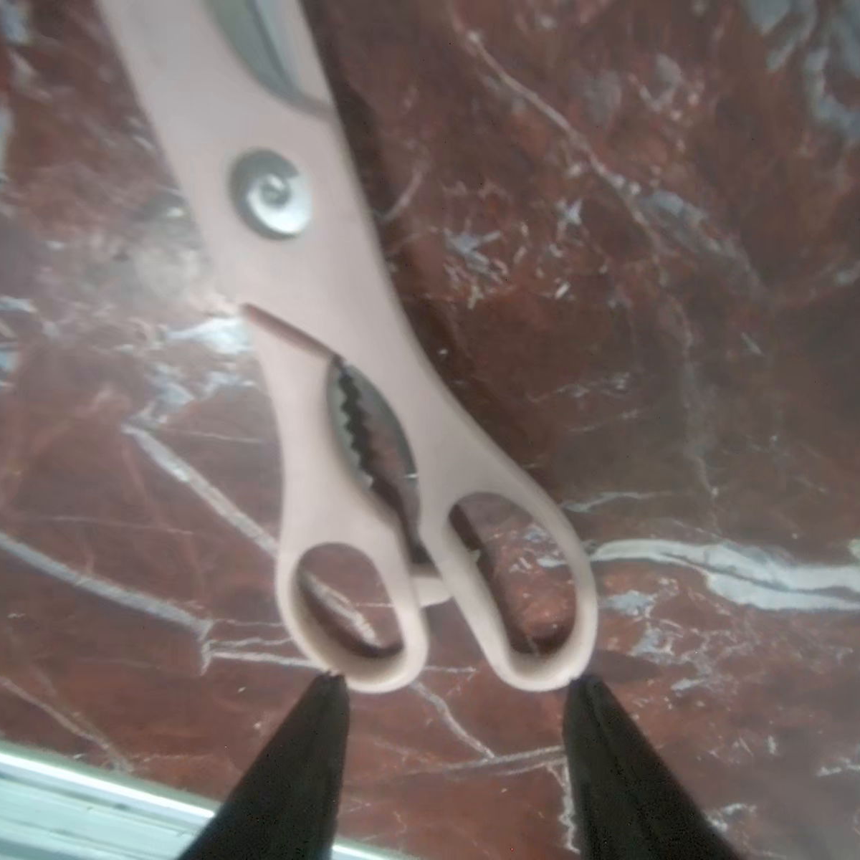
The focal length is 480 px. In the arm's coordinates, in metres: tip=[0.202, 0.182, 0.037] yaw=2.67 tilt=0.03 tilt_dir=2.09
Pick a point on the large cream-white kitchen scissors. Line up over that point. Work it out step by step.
Large cream-white kitchen scissors: at (223, 67)
Going straight down, the gripper lands at: (454, 585)
Error right in the picture: about -0.035 m
Error up in the picture: about 0.100 m
Picture right, in the arm's axes = (cos(yaw), sin(yaw)) = (cos(2.67), sin(2.67)) = (-0.891, 0.454)
Picture up, in the arm's axes = (-sin(yaw), cos(yaw)) = (-0.454, -0.891)
Move = error right * picture right + error up * picture up = -0.035 * (-0.891, 0.454) + 0.100 * (-0.454, -0.891) = (-0.014, -0.105) m
Target = tip + move = (0.202, 0.182) + (-0.014, -0.105) = (0.188, 0.077) m
Distance to move = sqrt((-0.014)^2 + (-0.105)^2) = 0.106 m
Lined up already (within 0.02 m)? 0.106 >= 0.02, so no
